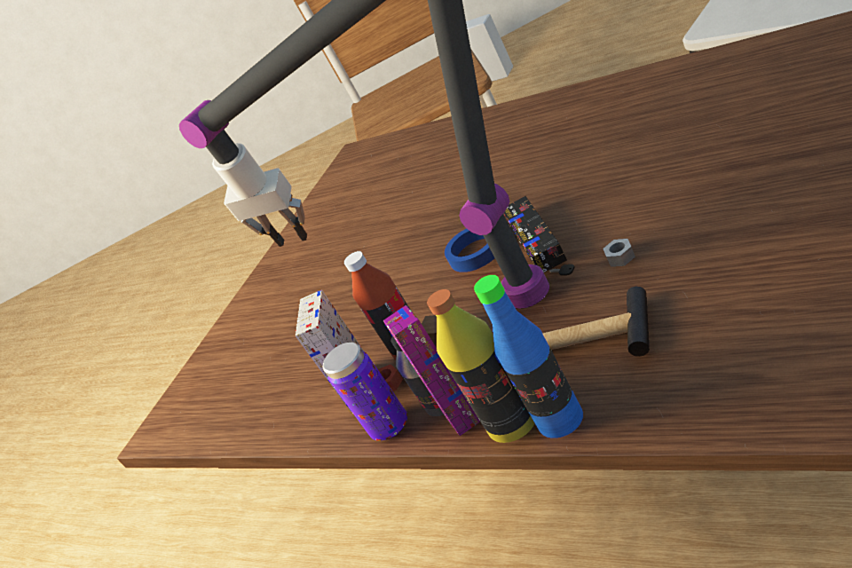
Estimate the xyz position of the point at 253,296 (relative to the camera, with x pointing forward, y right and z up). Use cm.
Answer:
(171.1, -35.0, -2.6)

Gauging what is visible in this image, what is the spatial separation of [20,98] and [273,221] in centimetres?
137.6

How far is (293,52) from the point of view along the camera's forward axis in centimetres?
110.7

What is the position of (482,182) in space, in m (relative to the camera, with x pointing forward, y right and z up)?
(1.148, 0.077, 0.138)

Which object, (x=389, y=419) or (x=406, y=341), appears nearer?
(x=406, y=341)

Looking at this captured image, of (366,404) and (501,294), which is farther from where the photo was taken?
(366,404)

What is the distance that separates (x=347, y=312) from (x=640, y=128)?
622 mm

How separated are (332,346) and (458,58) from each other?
17.34 inches

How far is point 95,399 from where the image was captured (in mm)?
3065

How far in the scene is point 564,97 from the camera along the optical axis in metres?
1.763

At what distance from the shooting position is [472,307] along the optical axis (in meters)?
1.333

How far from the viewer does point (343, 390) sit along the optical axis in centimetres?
112.5

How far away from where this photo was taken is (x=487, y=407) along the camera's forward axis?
103.7cm

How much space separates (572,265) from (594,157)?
0.312 m

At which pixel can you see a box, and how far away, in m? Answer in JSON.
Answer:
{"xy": [534, 234], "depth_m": 1.344}

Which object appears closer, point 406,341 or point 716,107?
point 406,341

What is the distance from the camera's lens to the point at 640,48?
10.614ft

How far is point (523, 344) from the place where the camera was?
0.962 meters
